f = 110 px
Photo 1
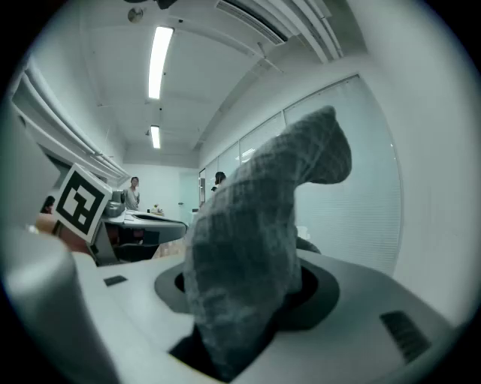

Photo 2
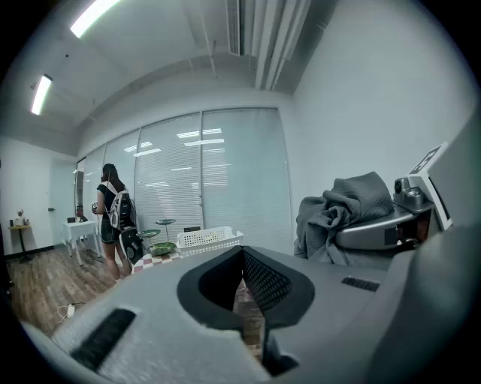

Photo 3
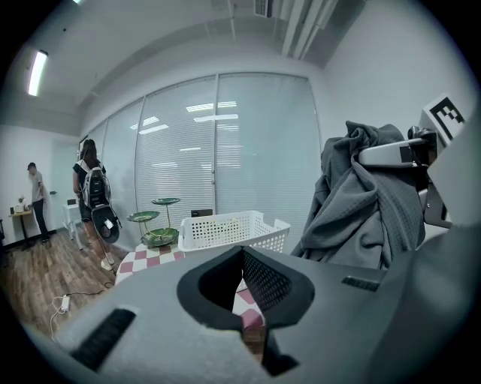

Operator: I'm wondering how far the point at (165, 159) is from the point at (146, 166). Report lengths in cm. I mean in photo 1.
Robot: ~81 centimetres
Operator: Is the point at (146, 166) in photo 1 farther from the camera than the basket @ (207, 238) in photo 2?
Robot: yep
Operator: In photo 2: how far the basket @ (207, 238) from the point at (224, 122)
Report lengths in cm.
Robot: ~141 centimetres
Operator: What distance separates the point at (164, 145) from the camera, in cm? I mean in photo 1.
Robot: ~386 centimetres
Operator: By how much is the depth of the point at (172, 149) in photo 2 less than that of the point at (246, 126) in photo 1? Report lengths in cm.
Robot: 70 centimetres
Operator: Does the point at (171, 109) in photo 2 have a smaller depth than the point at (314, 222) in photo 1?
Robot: nope
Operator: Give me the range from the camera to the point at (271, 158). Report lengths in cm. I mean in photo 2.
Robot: ~135 centimetres
